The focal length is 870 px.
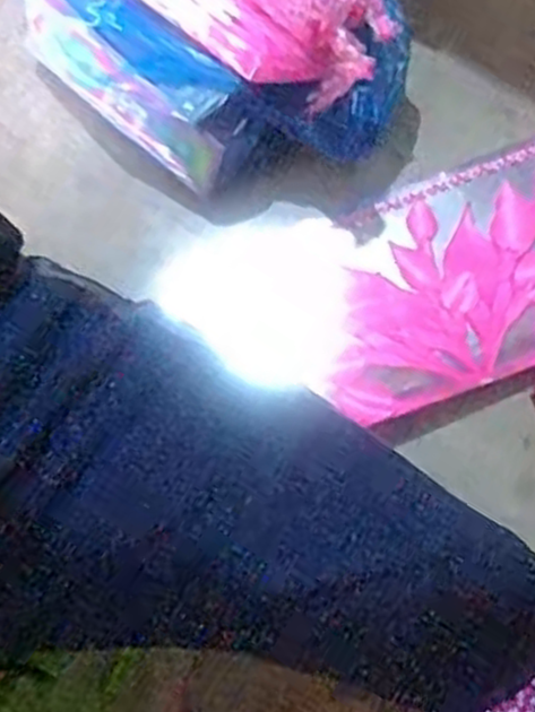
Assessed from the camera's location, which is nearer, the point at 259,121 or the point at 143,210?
the point at 259,121

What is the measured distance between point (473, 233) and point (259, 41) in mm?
321

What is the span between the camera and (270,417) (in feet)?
1.952

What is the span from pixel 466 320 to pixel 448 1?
0.410 meters

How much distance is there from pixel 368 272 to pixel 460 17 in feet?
1.154

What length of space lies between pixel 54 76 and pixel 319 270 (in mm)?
425

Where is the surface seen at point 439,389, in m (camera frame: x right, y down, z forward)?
(0.181, 0.034, 0.905)

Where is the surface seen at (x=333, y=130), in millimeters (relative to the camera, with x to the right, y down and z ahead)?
(73, -251, 947)

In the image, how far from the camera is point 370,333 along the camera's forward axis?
94.5 cm

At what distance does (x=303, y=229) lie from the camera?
99.2cm

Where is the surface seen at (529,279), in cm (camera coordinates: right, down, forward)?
(29.1, -8.5, 94.0)

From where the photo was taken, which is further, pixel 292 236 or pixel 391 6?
pixel 292 236

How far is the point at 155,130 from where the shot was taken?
3.206ft

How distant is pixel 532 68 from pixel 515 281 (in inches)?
10.89

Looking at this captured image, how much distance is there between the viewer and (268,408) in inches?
23.50

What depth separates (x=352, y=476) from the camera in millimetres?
592

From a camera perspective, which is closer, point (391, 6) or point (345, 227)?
point (391, 6)

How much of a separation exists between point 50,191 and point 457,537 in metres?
0.686

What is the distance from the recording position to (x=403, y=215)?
3.234 feet

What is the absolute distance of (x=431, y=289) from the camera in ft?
3.122

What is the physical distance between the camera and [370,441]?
0.602m
